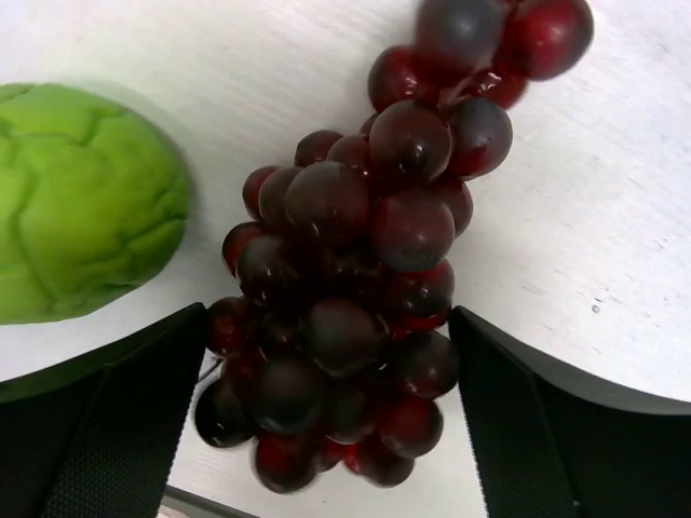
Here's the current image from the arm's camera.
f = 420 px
If this photo were rotated 180 degrees, would the dark fruit at <408, 423> end up to the right or left of the green fruit at <94, 189>? left
If a scanner moves across this frame right to left, which of the dark fruit at <408, 423> or the green fruit at <94, 189> gets scanned earlier? the dark fruit
Trimming the image upward from its lower edge, which of the green fruit at <94, 189> or the dark fruit at <408, 423> is the last to be trimmed off? the green fruit
